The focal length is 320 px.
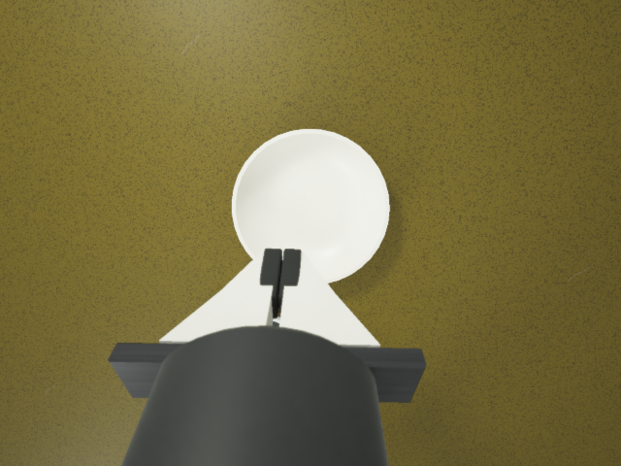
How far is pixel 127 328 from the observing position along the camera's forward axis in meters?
0.316

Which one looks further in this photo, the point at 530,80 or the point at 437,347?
the point at 437,347

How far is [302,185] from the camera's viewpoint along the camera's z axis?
0.878 ft

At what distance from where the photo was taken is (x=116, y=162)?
276mm

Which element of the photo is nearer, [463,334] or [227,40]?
[227,40]

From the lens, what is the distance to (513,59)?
0.240m

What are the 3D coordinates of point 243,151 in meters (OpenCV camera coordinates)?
(-0.056, -0.067, 0.268)

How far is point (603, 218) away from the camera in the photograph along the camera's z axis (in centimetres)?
26.4

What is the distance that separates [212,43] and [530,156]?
0.263 m

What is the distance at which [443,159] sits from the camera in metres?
0.260

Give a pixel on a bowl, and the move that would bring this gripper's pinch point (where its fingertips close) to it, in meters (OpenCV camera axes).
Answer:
[312, 201], offset (0.013, -0.037, 0.134)

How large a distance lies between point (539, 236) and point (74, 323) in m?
0.434

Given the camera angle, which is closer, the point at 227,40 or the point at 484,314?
the point at 227,40

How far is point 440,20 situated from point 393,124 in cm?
7.7

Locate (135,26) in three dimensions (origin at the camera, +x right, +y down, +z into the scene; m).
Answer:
(-0.134, -0.158, 0.249)

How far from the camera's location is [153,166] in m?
0.275

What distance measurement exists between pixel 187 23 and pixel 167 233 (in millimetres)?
169

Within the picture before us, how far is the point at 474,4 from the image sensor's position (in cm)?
23.2
